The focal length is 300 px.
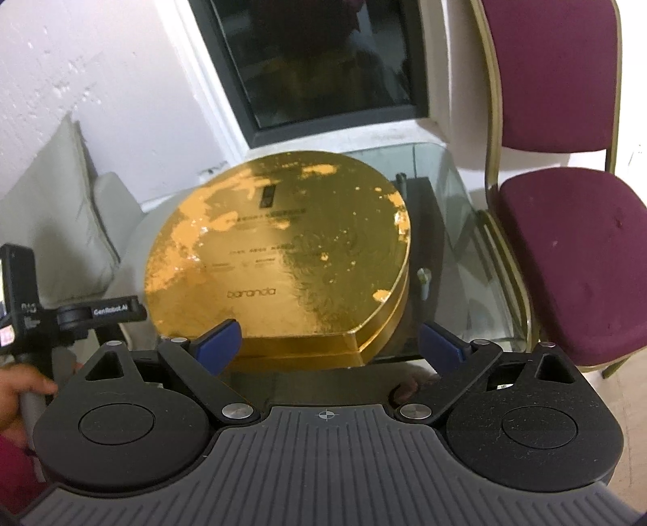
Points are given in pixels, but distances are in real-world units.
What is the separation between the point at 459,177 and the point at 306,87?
0.416 m

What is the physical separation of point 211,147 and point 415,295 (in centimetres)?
55.5

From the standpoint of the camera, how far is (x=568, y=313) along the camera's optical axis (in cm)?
32.3

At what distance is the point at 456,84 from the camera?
51.2 centimetres

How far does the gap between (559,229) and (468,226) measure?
0.173m

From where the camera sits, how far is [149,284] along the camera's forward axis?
0.354 meters

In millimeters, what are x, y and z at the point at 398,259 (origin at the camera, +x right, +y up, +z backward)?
(72, 1, -316)

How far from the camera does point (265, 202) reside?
403 millimetres

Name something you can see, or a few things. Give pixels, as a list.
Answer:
- dark window [324,61]
- clear glass desk [457,189]

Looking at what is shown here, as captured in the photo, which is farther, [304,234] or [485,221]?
[485,221]

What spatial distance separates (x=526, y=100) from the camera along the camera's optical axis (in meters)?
0.423

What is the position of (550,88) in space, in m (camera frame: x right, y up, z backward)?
(0.416, 0.328, -0.392)

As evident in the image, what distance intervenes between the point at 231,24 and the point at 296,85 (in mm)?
229

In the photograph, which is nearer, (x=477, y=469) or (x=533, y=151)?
(x=477, y=469)

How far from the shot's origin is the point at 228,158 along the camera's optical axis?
66.4cm

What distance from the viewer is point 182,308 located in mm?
324

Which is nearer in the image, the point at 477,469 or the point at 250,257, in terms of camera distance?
the point at 477,469

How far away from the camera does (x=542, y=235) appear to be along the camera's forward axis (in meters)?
0.408
